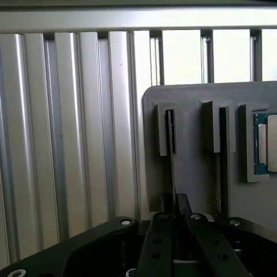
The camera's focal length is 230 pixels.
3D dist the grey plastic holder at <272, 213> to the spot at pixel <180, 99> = 11.7 centimetres
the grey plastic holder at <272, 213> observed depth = 17.2 centimetres
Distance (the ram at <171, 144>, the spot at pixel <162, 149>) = 0.7 centimetres
